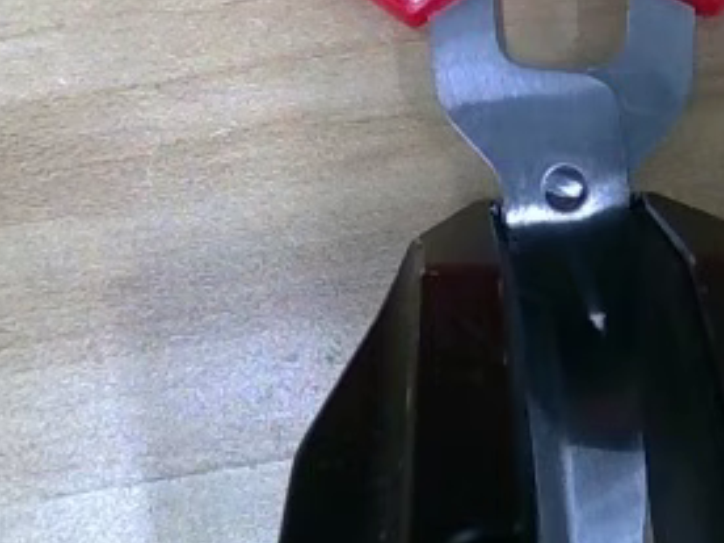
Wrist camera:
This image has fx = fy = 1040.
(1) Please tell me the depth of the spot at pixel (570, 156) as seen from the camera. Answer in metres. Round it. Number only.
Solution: 0.10
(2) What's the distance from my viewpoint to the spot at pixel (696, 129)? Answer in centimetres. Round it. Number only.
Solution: 11
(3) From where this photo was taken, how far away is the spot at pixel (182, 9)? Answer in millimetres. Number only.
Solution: 115
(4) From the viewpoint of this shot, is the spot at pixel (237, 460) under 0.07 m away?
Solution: nope
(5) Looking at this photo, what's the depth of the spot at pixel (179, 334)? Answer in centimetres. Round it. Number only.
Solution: 11
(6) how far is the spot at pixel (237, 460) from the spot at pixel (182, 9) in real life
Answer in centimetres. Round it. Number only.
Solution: 5
